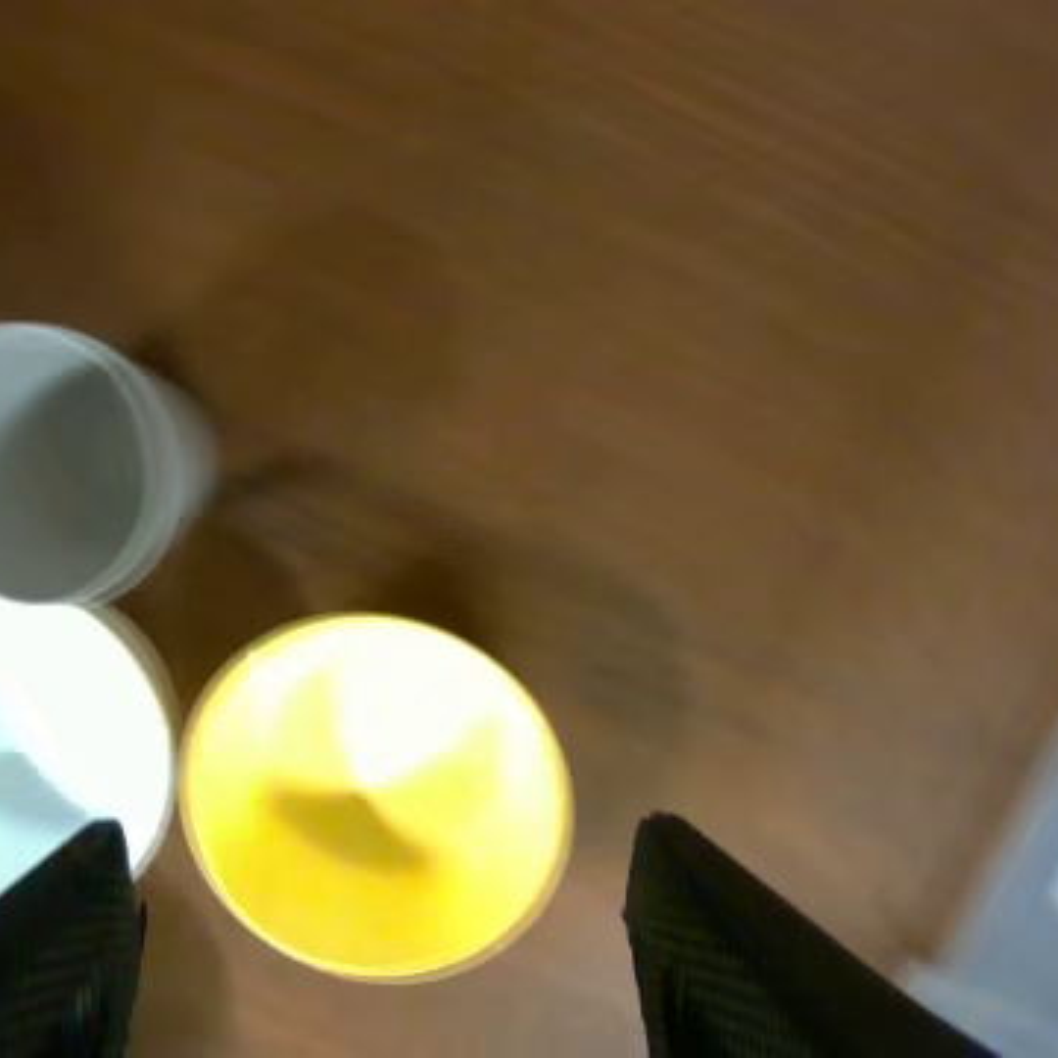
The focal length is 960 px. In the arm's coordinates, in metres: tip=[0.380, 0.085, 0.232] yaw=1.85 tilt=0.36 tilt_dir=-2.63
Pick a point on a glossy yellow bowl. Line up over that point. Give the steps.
Glossy yellow bowl: pixel (374, 768)
Spot straight below the gripper: (451, 558)
Gap right in the image ~ -0.026 m
Gap up in the image ~ -0.078 m
Image right, in the arm's axes = (cos(yaw), sin(yaw)) = (cos(1.85), sin(1.85)) = (-0.276, 0.961)
Image up, in the arm's axes = (-sin(yaw), cos(yaw)) = (-0.961, -0.276)
Move = gap right * image right + gap up * image up = -0.026 * (-0.276, 0.961) + (-0.078) * (-0.961, -0.276) = (0.082, -0.003) m
Target = tip + move = (0.380, 0.085) + (0.082, -0.003) = (0.462, 0.082) m
Distance to move = sqrt(0.082**2 + (-0.003)**2) = 0.082 m
Lined up before moving (within 0.02 m)? 0.082 >= 0.02, so no
